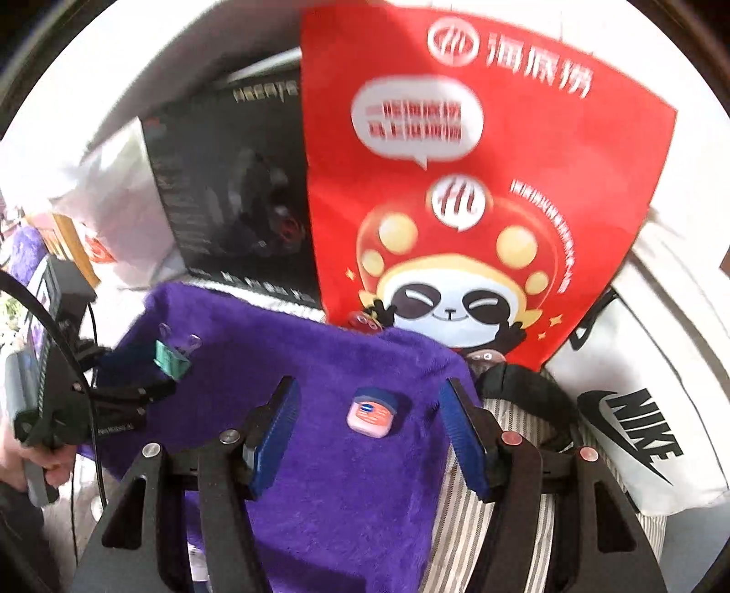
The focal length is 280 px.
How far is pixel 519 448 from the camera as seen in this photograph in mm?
66

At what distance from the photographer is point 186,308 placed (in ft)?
0.862

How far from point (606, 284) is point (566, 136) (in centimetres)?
11.2

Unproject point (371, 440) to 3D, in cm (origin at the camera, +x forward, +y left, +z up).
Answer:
(20.4, 0.0, -10.3)

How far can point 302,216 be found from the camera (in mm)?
215

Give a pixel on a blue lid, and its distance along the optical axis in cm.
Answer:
[378, 395], 21.2 cm

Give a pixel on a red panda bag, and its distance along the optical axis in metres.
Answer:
(479, 182), 0.143 metres

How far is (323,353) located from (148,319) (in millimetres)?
211

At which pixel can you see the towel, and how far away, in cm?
[319,478], 18.2 cm

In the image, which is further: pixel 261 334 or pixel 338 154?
pixel 261 334

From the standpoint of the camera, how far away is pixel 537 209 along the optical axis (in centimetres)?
13.9

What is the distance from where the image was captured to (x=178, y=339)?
0.256 m

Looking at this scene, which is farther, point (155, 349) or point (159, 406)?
point (155, 349)

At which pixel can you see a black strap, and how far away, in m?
(524, 387), 0.218 m

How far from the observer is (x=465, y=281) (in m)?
0.190

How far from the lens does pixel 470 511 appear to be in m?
0.168

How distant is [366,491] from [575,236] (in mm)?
229

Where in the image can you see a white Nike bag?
(638, 433)

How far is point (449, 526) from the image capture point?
0.161 m

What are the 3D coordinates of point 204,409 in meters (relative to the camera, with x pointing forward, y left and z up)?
(0.210, 0.151, -0.091)

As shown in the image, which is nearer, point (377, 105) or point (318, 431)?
point (377, 105)

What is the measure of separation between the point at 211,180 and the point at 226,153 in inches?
1.47
